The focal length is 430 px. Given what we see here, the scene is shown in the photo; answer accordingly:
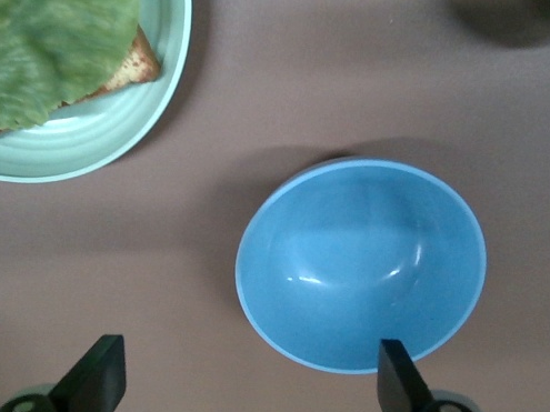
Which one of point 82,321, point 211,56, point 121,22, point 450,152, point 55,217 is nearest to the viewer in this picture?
point 121,22

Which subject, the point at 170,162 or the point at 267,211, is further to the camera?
the point at 170,162

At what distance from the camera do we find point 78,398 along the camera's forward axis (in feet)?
0.392

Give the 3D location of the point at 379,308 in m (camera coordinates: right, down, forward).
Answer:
(0.069, 0.067, 0.284)

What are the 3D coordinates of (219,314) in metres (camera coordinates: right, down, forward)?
(-0.040, 0.079, 0.315)

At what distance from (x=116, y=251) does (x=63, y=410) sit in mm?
190

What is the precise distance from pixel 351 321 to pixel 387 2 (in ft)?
0.639

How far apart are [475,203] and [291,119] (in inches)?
5.20

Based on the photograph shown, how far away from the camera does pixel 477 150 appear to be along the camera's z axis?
0.866 ft

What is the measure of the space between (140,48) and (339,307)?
0.198 m

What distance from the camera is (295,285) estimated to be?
0.937 feet

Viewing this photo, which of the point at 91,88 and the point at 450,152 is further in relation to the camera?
the point at 450,152

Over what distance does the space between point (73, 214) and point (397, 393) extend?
23.7 cm

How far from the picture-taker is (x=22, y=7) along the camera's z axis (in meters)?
0.206

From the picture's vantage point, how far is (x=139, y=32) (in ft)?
0.724

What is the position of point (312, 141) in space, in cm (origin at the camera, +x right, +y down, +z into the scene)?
(2.3, -4.0, 26.4)

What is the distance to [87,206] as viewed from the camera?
282mm

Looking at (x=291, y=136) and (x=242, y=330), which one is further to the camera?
(x=242, y=330)

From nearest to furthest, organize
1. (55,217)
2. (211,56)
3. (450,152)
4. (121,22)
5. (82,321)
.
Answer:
(121,22) → (211,56) → (450,152) → (55,217) → (82,321)

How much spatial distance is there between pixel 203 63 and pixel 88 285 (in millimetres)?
177

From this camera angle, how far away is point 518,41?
0.238 metres

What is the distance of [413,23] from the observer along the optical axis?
0.773 ft

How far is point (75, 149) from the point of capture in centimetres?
25.5
